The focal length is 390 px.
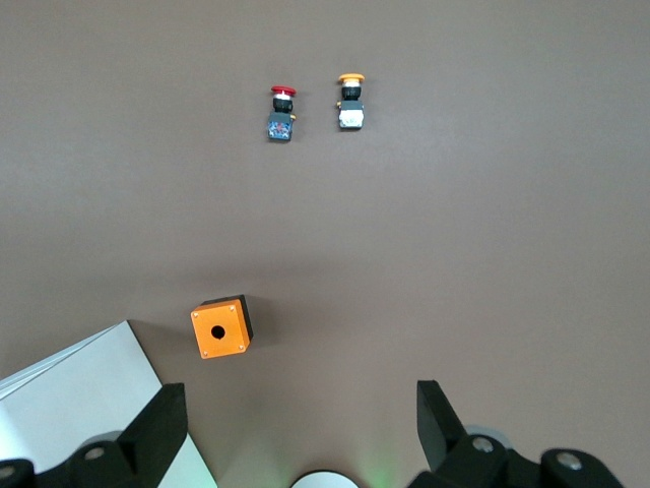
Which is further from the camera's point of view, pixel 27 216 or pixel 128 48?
pixel 27 216

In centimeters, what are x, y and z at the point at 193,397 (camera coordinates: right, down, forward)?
(-23.9, 27.0, 69.9)

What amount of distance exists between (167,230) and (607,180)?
723 mm

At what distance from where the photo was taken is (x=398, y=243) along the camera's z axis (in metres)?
0.65

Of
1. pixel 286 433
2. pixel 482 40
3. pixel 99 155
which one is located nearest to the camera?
pixel 482 40

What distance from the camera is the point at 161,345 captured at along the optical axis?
0.68m

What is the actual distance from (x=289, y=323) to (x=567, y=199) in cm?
50.0

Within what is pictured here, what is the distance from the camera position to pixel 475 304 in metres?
0.66

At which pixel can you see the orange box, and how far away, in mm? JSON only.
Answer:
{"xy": [221, 326], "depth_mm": 608}

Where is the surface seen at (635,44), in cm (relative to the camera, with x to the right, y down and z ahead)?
(46.8, -30.6, 59.4)

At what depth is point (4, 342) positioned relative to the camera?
0.69m

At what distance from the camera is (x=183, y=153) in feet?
2.08

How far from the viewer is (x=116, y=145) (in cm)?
63.4

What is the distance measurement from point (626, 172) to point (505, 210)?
19.9 centimetres

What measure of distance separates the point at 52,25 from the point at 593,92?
2.788 ft

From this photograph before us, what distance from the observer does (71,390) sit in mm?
496

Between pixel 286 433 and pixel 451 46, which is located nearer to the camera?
pixel 451 46

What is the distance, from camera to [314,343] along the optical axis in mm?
679
